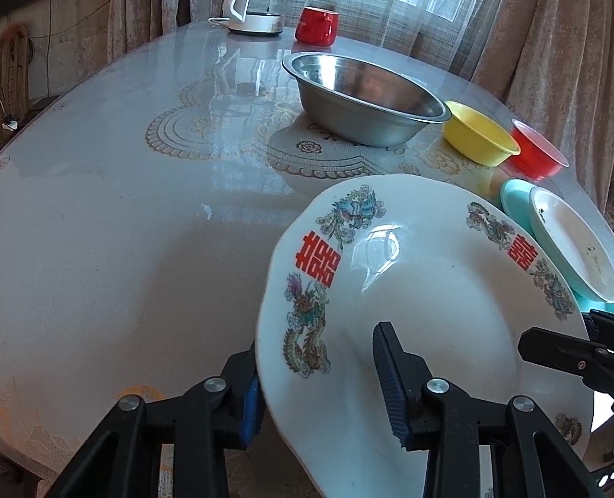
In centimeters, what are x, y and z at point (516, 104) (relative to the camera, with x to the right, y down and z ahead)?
(77.6, -54.9, 80.0)

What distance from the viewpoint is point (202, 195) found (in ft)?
0.592

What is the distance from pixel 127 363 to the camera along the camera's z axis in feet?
0.352

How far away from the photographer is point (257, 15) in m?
0.487

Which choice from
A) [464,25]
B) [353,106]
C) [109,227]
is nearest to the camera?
[109,227]

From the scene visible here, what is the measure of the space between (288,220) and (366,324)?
0.080 meters

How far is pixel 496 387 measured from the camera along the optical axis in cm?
12.2

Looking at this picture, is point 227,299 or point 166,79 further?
point 166,79

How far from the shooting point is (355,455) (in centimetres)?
7.8

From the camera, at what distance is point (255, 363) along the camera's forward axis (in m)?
0.088

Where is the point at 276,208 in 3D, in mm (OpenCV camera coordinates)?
(-20, -26, 185)

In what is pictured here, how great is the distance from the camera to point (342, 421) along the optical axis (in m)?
0.087

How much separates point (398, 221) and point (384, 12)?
1086 millimetres

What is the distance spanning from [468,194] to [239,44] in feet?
1.688

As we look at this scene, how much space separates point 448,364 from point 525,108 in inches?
43.84

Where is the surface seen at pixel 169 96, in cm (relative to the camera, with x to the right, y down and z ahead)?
(-15.5, -16.8, 26.9)

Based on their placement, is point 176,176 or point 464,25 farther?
point 464,25

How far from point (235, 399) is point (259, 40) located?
2.110 feet

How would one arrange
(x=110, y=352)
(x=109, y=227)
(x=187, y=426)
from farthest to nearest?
(x=109, y=227) > (x=110, y=352) > (x=187, y=426)

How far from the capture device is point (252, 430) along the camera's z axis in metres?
0.070

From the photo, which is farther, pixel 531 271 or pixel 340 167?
pixel 340 167

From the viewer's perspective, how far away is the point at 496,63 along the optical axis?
30.61 inches

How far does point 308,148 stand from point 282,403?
0.207m
